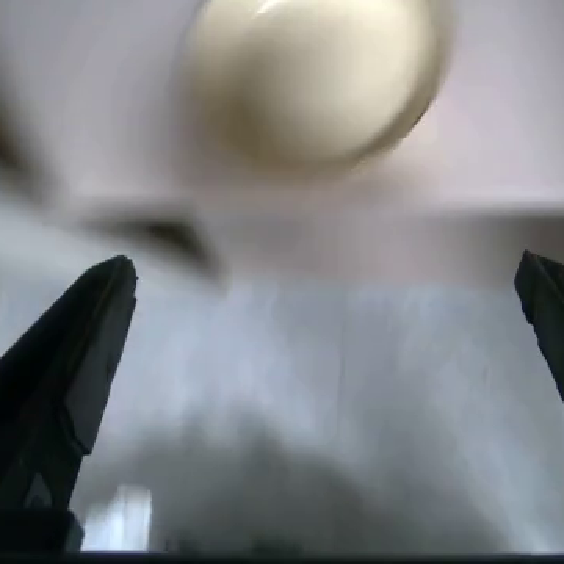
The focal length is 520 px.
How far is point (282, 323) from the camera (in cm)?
69.1
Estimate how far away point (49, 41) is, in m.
0.336
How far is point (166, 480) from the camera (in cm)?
71.8
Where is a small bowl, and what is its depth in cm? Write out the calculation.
Location: (315, 71)
Opposite edges: (191, 86), (437, 86)
Size in pixels = 437 - 191 = 246 px
Actual size: about 14.3 cm
Depth = focal length * actual size / size in pixels = 520 * 14.3 / 246 = 30.2 cm
